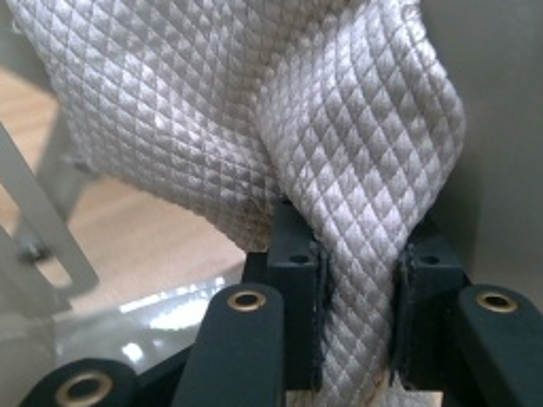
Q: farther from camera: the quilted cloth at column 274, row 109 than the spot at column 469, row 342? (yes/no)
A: yes
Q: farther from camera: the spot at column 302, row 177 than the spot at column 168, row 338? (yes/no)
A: no
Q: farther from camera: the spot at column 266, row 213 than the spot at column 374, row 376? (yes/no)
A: yes
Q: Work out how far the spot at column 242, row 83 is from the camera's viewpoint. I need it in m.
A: 0.094 meters
